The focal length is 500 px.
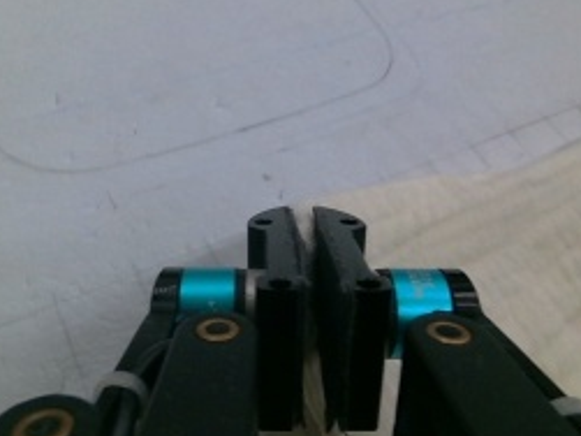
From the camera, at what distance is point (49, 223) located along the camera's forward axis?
122 mm

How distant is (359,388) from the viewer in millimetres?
80

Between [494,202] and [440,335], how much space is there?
0.10 metres

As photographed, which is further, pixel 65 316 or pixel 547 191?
pixel 547 191

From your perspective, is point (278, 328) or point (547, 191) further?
point (547, 191)

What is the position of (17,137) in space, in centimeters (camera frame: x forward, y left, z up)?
(13.2, 7.5, 2.2)

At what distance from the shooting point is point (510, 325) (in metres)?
0.14

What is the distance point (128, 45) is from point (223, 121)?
1.68 inches

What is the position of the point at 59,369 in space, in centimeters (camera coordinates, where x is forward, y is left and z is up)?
(10.5, 5.0, -3.3)

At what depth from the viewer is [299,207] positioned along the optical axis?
0.14 metres

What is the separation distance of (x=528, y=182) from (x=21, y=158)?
0.513 ft

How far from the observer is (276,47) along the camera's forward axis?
17.8cm

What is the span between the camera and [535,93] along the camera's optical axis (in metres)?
0.20

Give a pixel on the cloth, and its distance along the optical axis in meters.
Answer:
(572, 251), 0.161 meters

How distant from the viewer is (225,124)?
153mm

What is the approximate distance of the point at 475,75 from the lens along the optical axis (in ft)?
0.65

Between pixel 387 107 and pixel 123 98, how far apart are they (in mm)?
87
